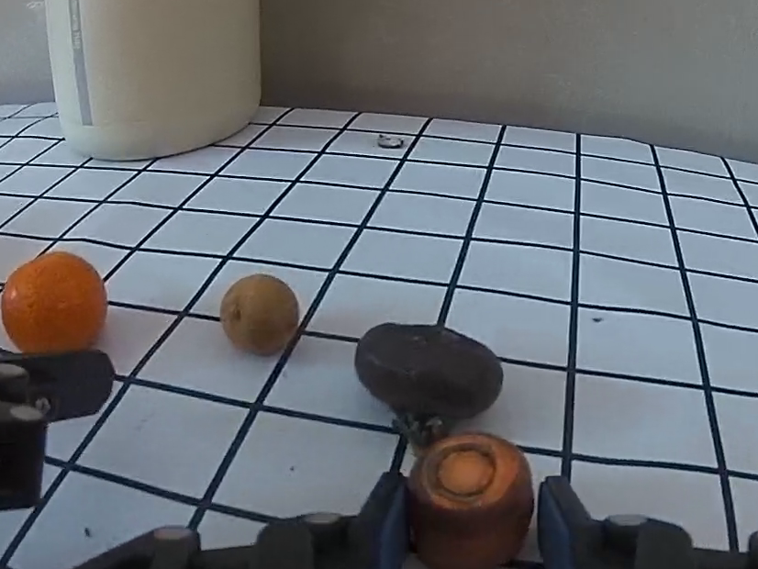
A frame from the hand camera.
(1) Ranking the objects by how close they appear to the image's bottom edge, closest first, does the carrot stub rank above the dark wrinkled fruit @ 428,369?
Solution: Yes
(2) Measuring in pixels up from the bottom edge of the photo, is the dark wrinkled fruit @ 428,369 at a lesser height than the carrot stub?
Solution: No
